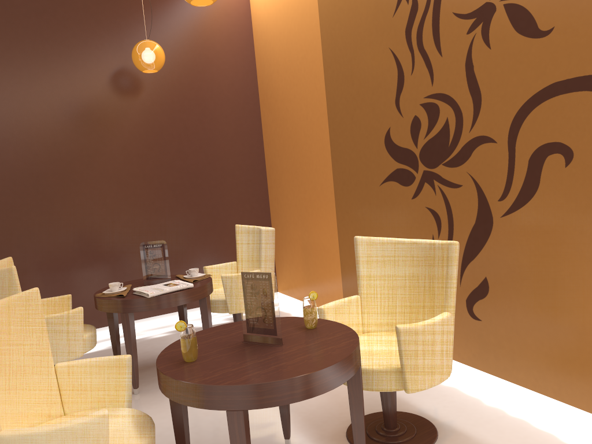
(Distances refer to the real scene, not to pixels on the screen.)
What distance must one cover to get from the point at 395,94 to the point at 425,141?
456 millimetres

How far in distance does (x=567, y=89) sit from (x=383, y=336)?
1.56m

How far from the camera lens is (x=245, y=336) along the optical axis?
230 centimetres

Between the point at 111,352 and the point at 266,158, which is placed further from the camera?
the point at 266,158

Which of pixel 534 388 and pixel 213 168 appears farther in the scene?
pixel 213 168

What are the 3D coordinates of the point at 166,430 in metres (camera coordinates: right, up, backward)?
(-0.76, -1.21, -2.99)

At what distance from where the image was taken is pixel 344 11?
13.3 feet

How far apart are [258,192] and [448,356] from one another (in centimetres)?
372

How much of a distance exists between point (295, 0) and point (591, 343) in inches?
149

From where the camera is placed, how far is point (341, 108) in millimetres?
4272

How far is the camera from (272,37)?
533cm

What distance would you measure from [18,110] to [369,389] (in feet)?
13.4

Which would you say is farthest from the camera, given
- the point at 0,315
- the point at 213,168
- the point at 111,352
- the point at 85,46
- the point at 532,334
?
the point at 213,168

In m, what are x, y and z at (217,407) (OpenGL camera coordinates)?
(-0.28, -0.66, -1.83)

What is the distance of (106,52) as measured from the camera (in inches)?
199

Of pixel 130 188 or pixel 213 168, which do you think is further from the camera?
pixel 213 168

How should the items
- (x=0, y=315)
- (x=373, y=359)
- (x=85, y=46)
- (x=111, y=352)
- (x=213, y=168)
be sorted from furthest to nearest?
1. (x=213, y=168)
2. (x=85, y=46)
3. (x=111, y=352)
4. (x=373, y=359)
5. (x=0, y=315)

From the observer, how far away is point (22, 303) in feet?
7.10

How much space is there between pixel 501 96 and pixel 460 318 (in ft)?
4.57

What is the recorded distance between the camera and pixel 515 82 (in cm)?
269

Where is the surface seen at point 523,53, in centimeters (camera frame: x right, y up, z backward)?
(117, 87, -263)

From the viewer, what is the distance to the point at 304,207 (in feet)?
16.8

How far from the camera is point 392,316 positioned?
2956mm
